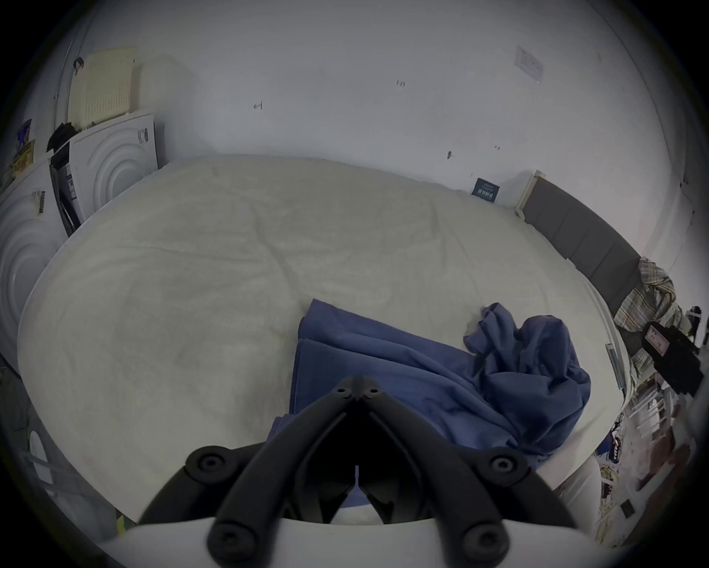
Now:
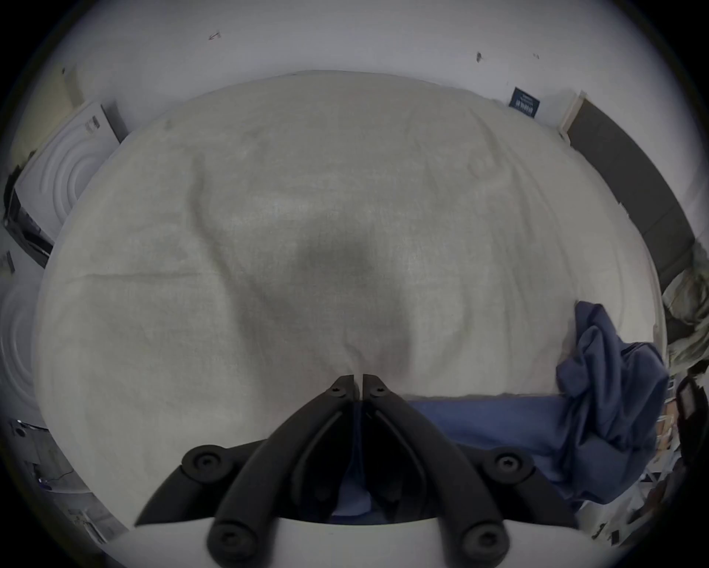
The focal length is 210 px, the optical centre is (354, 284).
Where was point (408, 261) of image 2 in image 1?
[365, 273]
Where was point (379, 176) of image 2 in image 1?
[357, 238]
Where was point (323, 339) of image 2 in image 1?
[323, 294]
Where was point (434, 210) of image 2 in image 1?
[383, 255]
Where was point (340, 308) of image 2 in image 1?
[332, 284]
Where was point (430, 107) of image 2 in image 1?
[398, 199]
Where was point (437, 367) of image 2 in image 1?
[376, 314]
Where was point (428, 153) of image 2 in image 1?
[386, 229]
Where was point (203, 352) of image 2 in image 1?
[260, 293]
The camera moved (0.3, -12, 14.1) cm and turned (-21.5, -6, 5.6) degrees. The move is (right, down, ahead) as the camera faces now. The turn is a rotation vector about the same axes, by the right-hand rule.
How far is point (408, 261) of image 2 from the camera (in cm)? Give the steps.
Same point in image 1: (365, 273)
Lens distortion: small
With the camera's turn undone = (365, 273) rotated by (21.5, 6, -5.6) degrees = (384, 185)
Disparity in y = 185 - 261 = -76 px
Pixels from centre = 185 - 284 = -99 px
Depth = (focal length * move down - pixels from centre * move ahead) / disparity = (210 * (-12) - (-99) * 14.1) / (-76) = (-2520 - (-1395.9)) / (-76) = -1124.1 / (-76) = 14.8 cm
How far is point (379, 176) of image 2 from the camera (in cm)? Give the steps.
Same point in image 1: (357, 238)
Lens distortion: too large to triangulate
Depth: about 18.2 cm
